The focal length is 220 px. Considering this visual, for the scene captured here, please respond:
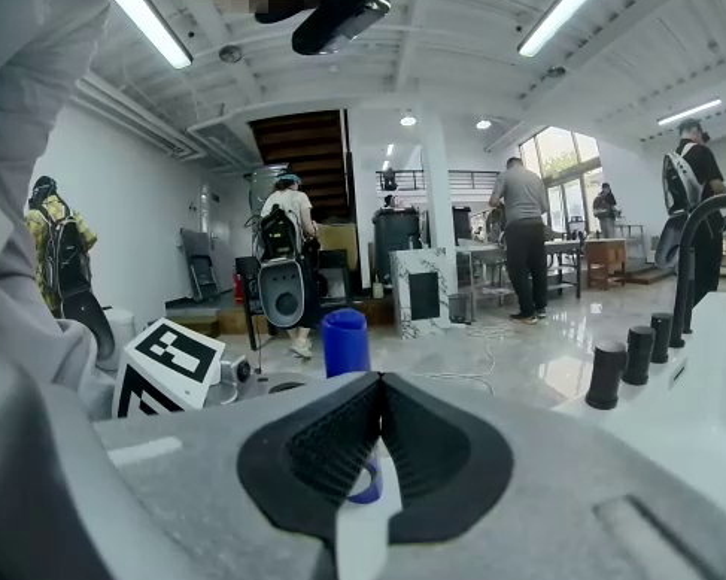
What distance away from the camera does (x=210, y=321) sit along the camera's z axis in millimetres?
2266

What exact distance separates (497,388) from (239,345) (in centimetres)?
224.5

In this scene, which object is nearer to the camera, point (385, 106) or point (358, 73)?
point (358, 73)

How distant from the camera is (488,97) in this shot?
203.3 centimetres

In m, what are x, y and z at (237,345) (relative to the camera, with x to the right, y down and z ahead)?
(-1.267, 0.579, 2.155)

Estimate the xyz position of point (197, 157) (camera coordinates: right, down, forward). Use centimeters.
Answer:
(-257.9, -191.3, 266.1)

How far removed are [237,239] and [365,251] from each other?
120.08 inches

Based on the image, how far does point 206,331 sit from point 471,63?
163.45 inches

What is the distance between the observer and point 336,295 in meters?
2.68

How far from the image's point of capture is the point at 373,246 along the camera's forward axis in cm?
282.3

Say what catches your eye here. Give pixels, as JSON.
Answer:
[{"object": "black faucet", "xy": [683, 270]}, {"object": "bottle", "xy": [343, 343]}]

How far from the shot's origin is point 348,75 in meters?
1.88

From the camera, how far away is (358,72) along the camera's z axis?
6.031 feet

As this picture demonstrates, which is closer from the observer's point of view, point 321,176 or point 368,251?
point 368,251

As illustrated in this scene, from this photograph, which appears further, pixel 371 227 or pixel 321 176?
pixel 321 176

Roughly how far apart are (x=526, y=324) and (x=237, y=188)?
17.104 feet

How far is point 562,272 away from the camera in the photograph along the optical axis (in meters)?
2.71

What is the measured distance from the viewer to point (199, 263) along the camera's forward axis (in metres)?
3.06
